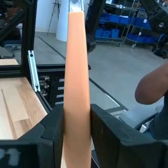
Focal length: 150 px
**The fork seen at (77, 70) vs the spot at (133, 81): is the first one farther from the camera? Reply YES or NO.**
NO

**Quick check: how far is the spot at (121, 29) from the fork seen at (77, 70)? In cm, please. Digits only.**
610.6

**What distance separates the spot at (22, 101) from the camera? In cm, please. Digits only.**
43.9

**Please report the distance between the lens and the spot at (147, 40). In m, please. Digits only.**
6.016

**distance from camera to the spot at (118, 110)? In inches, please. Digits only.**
87.0

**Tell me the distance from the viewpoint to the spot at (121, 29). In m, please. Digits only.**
5.728

